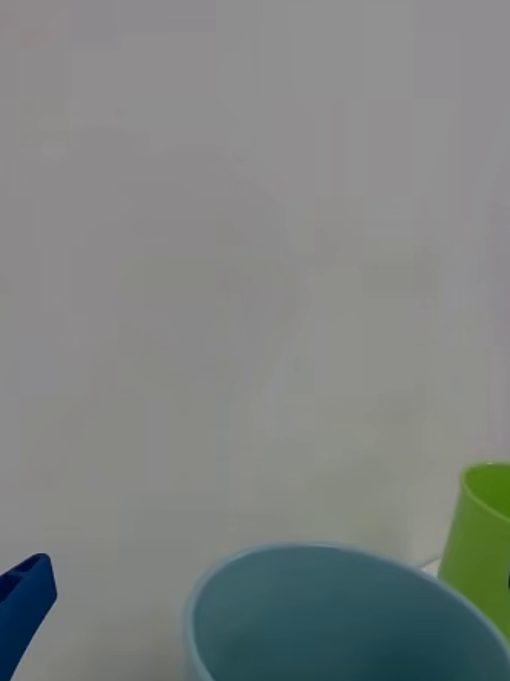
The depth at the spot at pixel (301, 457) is 51.5 centimetres.
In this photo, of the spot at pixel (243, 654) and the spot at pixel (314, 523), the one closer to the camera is the spot at pixel (243, 654).
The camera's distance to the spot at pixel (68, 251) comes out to 34.3 centimetres.
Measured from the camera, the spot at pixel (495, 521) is 44.8 centimetres away.
